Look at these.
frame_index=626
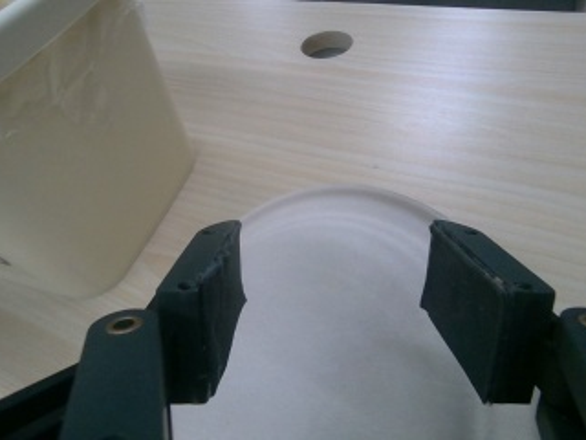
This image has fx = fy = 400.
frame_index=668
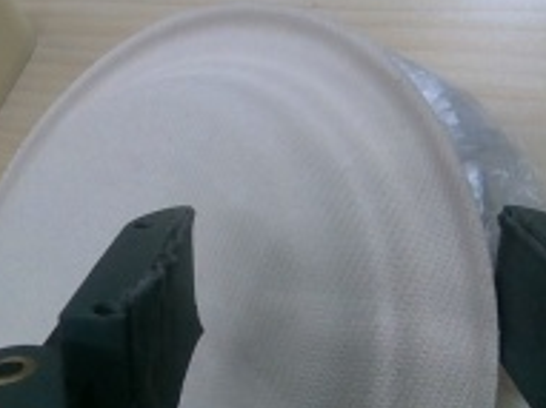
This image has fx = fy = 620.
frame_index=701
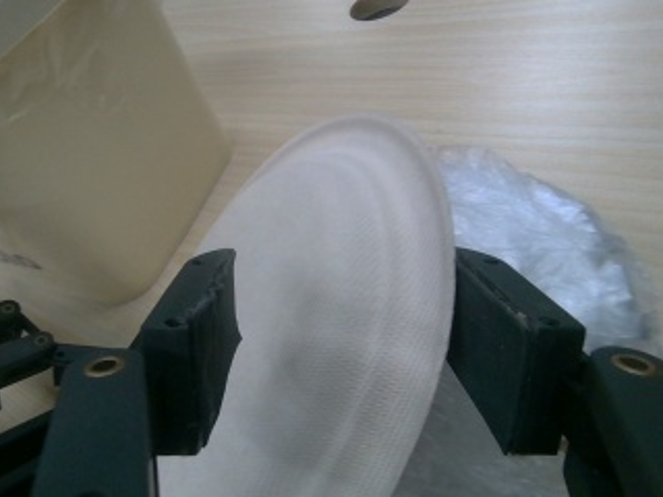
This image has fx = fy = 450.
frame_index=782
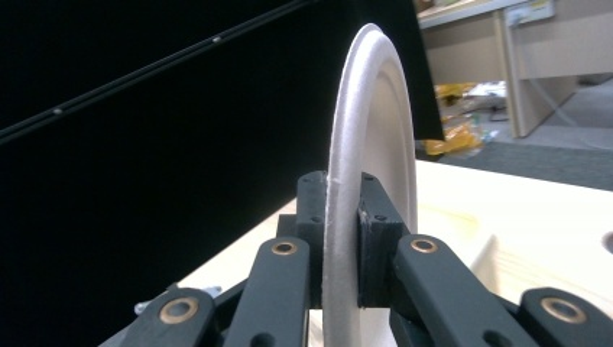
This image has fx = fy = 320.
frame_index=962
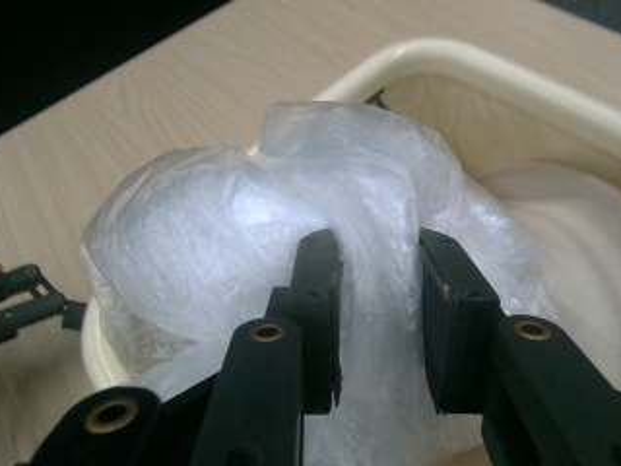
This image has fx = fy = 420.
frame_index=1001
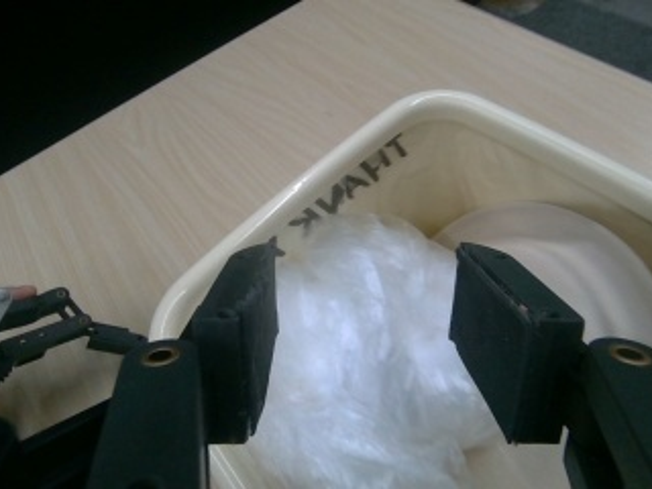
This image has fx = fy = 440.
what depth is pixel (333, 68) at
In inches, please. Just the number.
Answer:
18
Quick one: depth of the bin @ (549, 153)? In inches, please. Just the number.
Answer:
6
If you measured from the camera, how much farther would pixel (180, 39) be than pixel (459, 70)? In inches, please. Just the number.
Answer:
9
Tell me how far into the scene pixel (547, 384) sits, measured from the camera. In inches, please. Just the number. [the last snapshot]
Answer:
3
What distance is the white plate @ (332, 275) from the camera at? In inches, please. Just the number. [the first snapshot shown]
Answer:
9
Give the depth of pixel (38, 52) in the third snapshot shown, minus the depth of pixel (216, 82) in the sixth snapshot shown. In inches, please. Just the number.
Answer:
-12
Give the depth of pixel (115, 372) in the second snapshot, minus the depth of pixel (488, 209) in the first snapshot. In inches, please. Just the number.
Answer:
-7
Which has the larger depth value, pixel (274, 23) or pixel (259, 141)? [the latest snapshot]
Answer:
pixel (274, 23)
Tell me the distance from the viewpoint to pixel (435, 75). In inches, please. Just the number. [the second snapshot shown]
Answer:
8
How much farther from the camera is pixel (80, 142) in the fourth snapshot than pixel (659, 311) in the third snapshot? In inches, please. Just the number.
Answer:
32
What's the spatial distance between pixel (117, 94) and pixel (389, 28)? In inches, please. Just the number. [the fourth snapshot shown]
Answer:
50
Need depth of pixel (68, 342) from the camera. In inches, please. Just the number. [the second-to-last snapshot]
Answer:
12
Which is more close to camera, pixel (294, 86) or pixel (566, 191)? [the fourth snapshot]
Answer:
pixel (566, 191)
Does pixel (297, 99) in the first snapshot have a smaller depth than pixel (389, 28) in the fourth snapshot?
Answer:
Yes.
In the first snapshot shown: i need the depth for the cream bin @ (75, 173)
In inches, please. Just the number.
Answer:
8
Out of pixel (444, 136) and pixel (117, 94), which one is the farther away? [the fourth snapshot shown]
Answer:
pixel (444, 136)
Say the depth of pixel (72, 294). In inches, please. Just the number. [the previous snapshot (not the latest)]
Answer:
12
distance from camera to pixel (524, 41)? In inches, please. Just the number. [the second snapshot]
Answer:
8
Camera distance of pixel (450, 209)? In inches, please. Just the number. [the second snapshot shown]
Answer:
4
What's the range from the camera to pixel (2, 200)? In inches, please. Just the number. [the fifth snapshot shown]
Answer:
15
